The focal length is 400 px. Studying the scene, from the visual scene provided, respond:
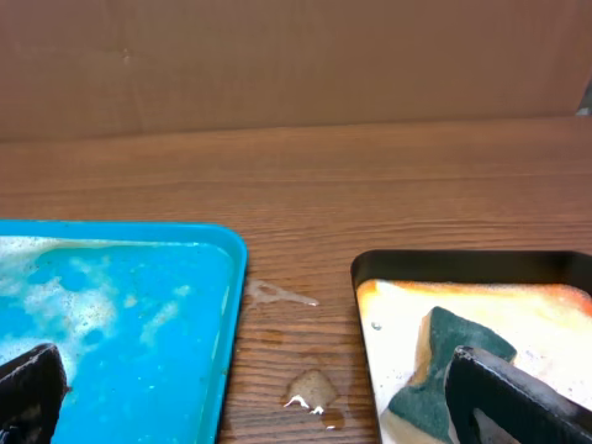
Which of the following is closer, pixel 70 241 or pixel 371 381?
pixel 371 381

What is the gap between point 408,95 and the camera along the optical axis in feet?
1.995

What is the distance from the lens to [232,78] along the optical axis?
0.568 metres

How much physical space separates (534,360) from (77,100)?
62.3cm

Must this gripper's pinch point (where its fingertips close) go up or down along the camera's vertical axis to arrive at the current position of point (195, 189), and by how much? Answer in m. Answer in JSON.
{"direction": "up", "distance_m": 0.074}

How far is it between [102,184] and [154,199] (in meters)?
0.086

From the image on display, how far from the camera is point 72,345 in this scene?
28.2cm

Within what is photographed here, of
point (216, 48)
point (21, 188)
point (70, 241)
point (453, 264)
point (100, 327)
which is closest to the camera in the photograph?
point (100, 327)

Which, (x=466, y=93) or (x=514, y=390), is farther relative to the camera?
(x=466, y=93)

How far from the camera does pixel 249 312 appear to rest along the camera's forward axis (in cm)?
31.9

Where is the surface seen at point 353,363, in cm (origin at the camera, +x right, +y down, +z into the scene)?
(3.9, 9.9, 28.6)

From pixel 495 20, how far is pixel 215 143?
409 millimetres

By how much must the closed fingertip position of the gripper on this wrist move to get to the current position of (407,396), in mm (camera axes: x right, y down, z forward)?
(75, 67, 146)

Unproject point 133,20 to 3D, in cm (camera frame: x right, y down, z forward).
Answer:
(-21.6, -26.8, 50.8)

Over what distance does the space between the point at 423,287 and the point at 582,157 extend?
0.353 metres

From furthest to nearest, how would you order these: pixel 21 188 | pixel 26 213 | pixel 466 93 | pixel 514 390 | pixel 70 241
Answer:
1. pixel 466 93
2. pixel 21 188
3. pixel 26 213
4. pixel 70 241
5. pixel 514 390

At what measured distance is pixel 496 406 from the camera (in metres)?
0.081

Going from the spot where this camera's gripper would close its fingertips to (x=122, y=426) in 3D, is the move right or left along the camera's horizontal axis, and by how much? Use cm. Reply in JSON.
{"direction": "left", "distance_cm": 9.7}

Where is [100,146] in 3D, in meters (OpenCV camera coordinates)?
(-0.295, -0.114, 0.573)

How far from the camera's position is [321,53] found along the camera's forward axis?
56.0 cm

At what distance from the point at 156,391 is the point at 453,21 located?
565 mm

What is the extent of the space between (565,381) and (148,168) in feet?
1.549

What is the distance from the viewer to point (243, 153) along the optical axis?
21.54 inches

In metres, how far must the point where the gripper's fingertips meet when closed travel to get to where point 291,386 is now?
0.190

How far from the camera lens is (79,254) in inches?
14.41

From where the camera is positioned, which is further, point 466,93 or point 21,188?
point 466,93

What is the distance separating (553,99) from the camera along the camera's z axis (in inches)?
24.85
